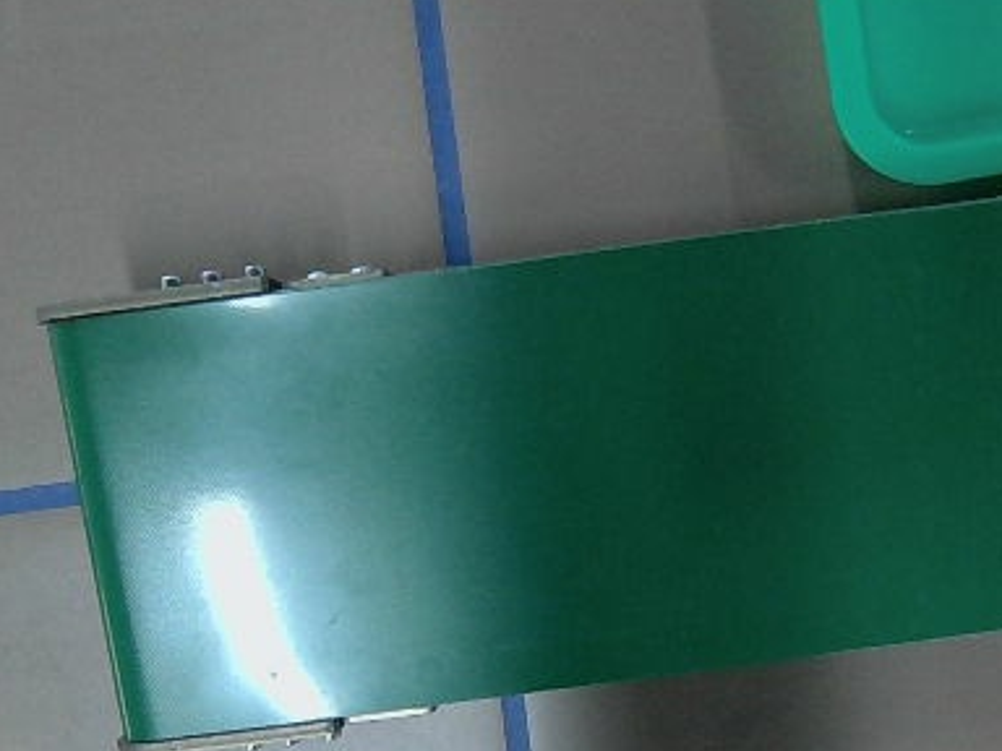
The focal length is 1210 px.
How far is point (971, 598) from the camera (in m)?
0.422
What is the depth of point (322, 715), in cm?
42.4
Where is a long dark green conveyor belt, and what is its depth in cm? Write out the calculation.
Pixel: (768, 460)
Edges: (720, 239), (773, 661)
Span in the image = √((773 − 720)² + (661 − 239)²) = 425 px
True span ≈ 14.6 cm
Distance = focal length × true span ÷ span in the image = 1210 × 14.6 ÷ 425 = 41.6 cm
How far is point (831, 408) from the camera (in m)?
0.412
